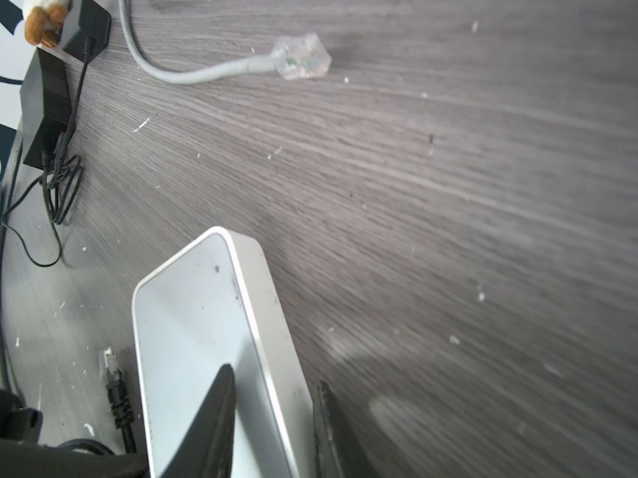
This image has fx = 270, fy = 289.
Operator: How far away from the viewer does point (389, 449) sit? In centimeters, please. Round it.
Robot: It's 9 centimeters away.
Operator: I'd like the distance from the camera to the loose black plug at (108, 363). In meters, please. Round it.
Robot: Somewhere near 0.16 meters.
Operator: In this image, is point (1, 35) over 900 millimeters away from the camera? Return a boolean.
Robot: false
